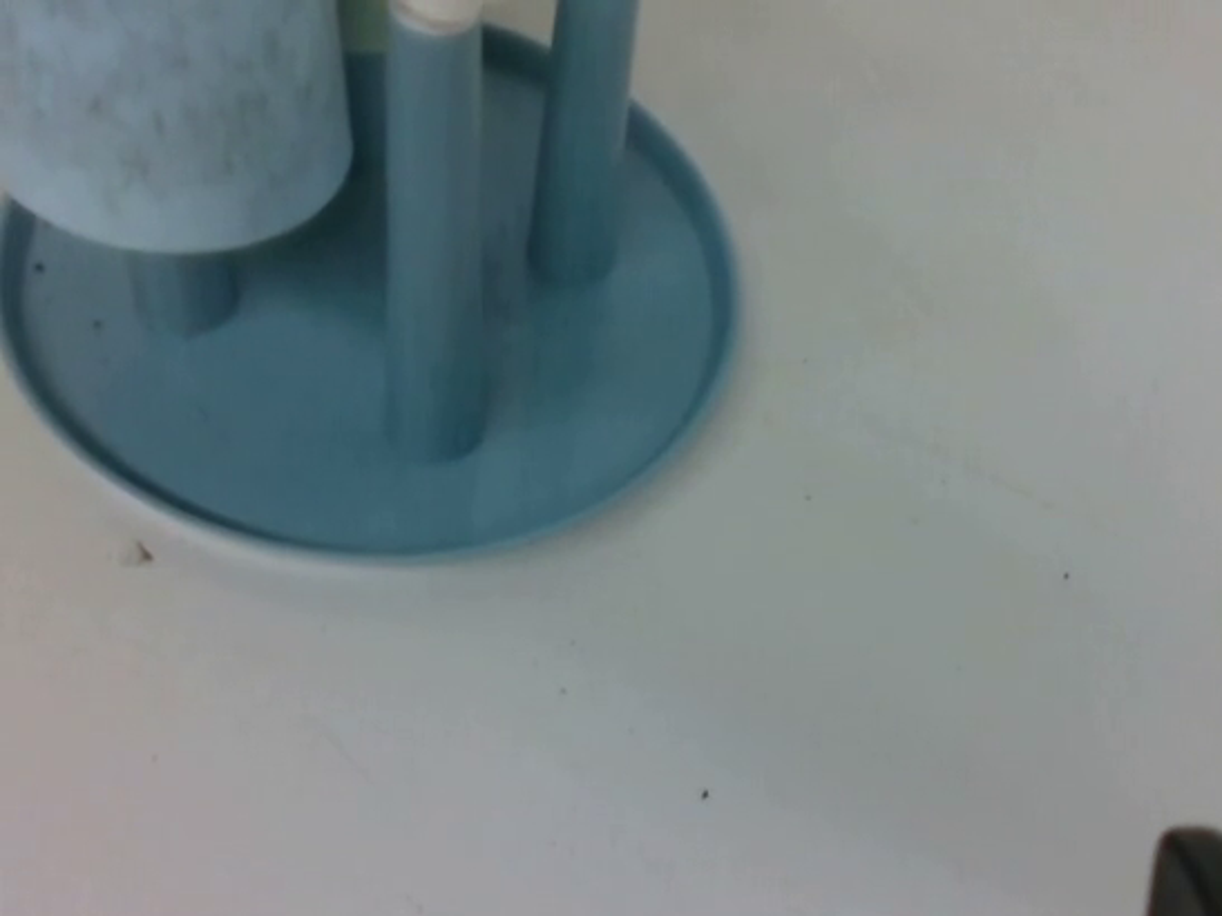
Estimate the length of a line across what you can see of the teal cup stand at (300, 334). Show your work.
Physical size ≈ 18.9 cm
Edges: (57, 431), (699, 178)
Apparent size = √((699 - 57)² + (431 - 178)²) = 690 px
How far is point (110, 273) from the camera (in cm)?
34.9
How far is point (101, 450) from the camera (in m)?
0.322
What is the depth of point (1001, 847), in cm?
32.3
